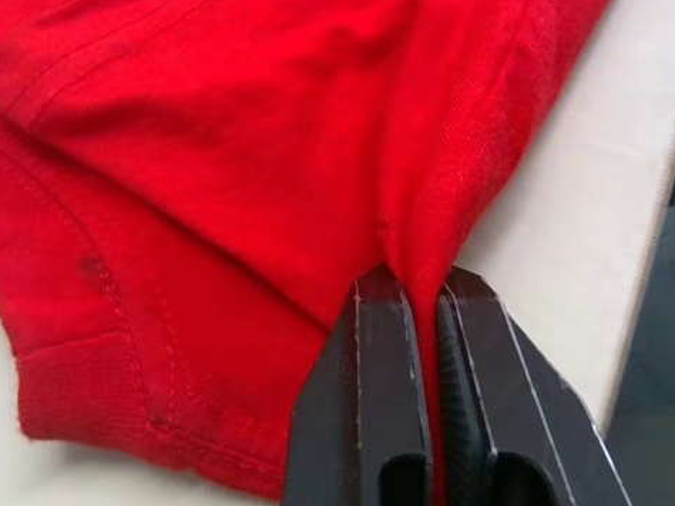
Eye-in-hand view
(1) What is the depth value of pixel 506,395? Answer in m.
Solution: About 0.063 m.
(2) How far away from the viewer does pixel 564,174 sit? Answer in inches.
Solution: About 5.0 in.
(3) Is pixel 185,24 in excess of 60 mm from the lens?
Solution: Yes.
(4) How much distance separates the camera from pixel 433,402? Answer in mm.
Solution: About 75 mm.
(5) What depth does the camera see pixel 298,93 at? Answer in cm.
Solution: About 12.2 cm.
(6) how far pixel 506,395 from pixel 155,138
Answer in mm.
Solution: About 88 mm.
